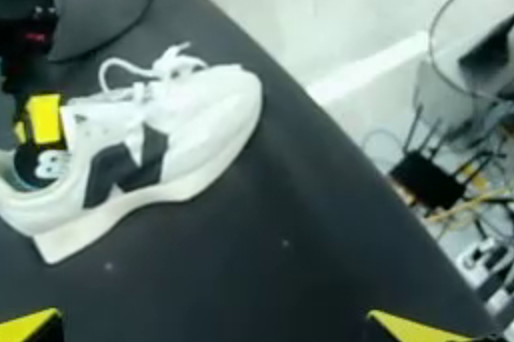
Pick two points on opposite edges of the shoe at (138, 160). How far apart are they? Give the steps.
Actual size ≈ 12.4 cm
Edge pixels: (90, 96), (169, 201)
Apparent size = √((169 - 90)² + (201 - 96)²) = 131 px
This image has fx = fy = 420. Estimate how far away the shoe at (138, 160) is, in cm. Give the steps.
Depth = focal length × actual size / apparent size = 420 × 12.4 / 131 = 39.8 cm
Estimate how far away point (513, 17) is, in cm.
87.5
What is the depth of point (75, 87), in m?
0.564
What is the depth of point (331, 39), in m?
1.689
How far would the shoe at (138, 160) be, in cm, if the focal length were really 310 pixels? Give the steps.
Depth = focal length × actual size / apparent size = 310 × 12.4 / 131 = 29.3 cm
